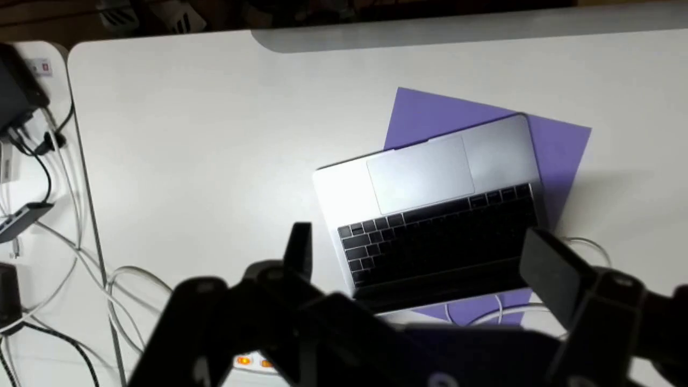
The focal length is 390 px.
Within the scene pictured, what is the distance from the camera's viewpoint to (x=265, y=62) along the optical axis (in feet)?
1.871

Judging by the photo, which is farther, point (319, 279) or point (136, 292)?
point (136, 292)

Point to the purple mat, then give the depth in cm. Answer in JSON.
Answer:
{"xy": [444, 109], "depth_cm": 54.0}

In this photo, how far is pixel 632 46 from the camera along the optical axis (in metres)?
0.487

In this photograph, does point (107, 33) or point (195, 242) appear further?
point (107, 33)

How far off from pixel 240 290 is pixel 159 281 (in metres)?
0.657

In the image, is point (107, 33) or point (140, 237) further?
point (107, 33)

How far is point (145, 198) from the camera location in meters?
0.657

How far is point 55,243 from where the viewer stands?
2.335 ft

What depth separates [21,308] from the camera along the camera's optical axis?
76.3 cm

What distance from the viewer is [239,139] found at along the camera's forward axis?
1.980 ft

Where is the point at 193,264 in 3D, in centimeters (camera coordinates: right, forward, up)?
(-25.9, 67.0, -11.6)

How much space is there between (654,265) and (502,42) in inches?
14.53

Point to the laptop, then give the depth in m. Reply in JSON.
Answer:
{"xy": [419, 174], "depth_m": 0.559}

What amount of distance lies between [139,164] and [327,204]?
32.0cm

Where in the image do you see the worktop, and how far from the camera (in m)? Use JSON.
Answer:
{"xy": [214, 140], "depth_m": 0.611}

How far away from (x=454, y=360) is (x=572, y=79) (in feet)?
1.747

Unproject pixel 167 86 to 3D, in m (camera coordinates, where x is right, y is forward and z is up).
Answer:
(-0.273, 0.606, 0.167)

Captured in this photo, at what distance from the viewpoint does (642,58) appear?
488 millimetres

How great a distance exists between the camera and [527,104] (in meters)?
0.521
